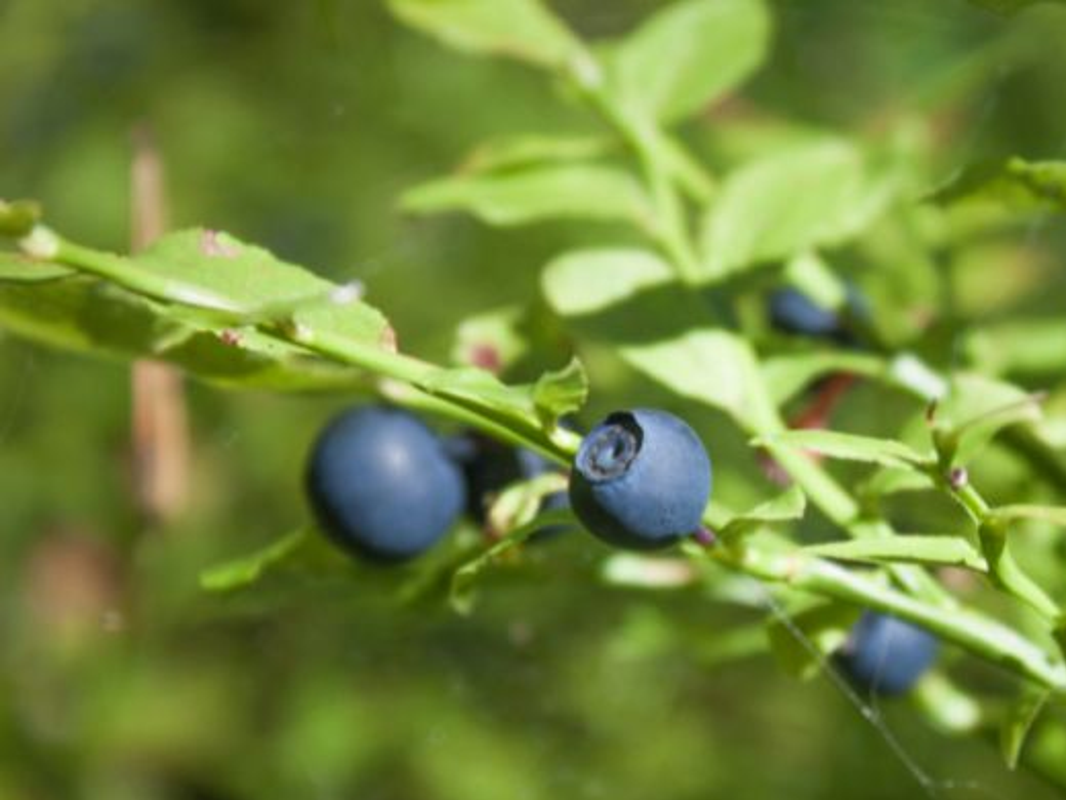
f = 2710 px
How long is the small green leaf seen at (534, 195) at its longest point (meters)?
About 0.015 meters
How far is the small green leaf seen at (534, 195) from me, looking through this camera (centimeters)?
About 16.5 centimeters
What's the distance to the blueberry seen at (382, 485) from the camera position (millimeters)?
About 143 millimeters
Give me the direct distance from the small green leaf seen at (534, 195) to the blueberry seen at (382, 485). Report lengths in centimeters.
About 2.9 centimeters
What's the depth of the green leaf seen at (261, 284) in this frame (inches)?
About 4.8 inches
